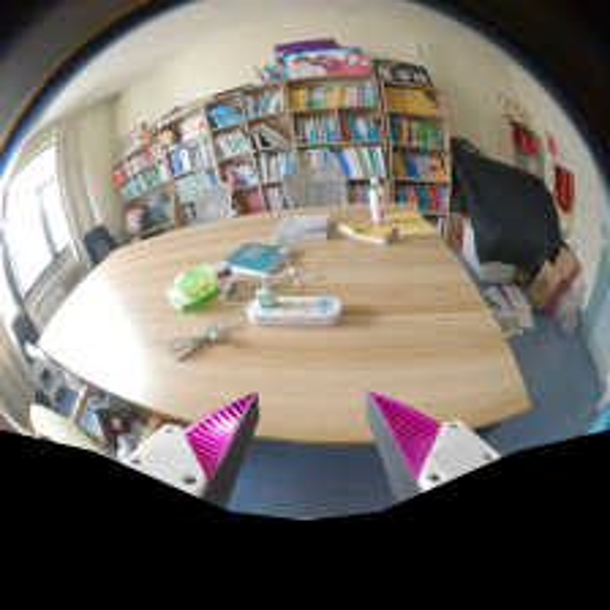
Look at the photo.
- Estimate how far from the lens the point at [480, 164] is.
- About 54.9 in from the camera.
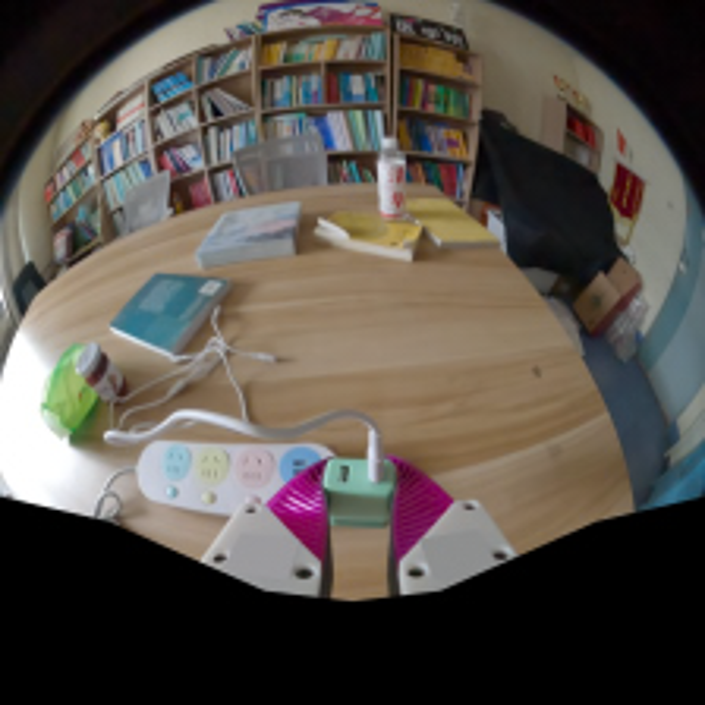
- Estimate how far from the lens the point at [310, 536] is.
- About 3.0 in from the camera.
